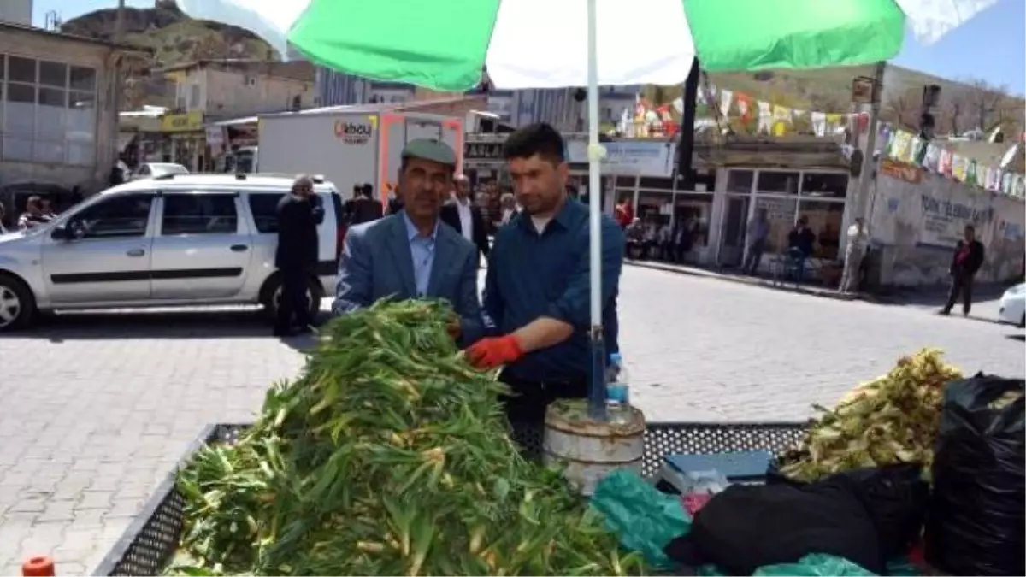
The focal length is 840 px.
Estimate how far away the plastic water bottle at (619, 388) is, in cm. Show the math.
Edge pixels: (618, 353), (617, 423)
Physical span: about 22.0 cm
Span in pixels = sqrt((618 - 617)^2 + (423 - 353)^2) = 70 px
Distance = focal length * physical span / span in pixels = 840 * 22.0 / 70 = 264.0 cm
